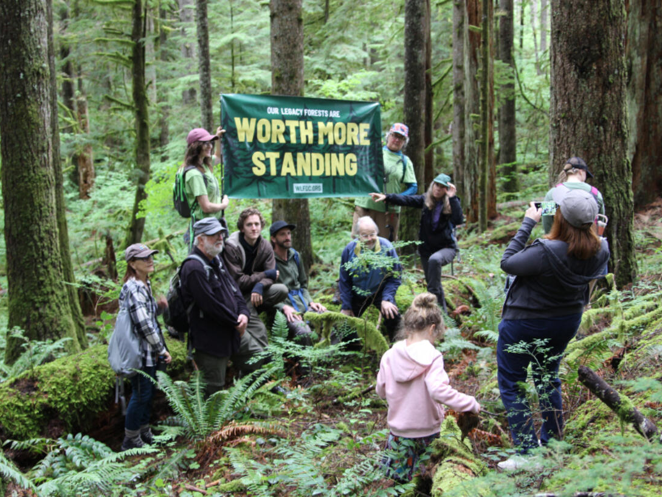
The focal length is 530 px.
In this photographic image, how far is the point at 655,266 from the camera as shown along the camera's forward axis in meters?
7.15

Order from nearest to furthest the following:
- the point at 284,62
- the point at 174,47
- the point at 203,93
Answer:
the point at 284,62 → the point at 203,93 → the point at 174,47

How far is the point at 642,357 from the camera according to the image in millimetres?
4355

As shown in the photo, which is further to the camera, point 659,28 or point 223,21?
point 223,21

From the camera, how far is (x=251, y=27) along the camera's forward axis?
19.3 meters

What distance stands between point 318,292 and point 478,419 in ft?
18.4

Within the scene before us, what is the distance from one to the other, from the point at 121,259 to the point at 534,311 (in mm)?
8958

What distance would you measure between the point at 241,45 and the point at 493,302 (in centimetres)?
1636

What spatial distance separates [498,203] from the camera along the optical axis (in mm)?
16088

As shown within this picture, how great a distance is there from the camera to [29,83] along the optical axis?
22.9 ft

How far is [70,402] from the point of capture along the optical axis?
5.62m

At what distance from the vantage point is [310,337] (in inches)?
261

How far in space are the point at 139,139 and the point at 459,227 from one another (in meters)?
8.15

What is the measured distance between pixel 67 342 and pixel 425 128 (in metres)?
8.13

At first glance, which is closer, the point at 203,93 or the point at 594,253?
the point at 594,253

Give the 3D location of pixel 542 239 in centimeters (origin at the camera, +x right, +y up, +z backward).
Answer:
(146, 6, -364)

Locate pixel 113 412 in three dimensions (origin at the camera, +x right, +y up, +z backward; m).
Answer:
(-2.44, -1.84, -6.00)

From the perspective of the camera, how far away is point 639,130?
10634 mm

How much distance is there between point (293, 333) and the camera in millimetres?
6796

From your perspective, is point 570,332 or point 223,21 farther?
point 223,21

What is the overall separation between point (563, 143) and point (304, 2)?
13.0 m

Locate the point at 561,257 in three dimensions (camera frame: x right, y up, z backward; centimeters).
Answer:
(157, -6, -357)

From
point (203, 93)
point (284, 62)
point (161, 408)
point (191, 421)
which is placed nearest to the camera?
point (191, 421)
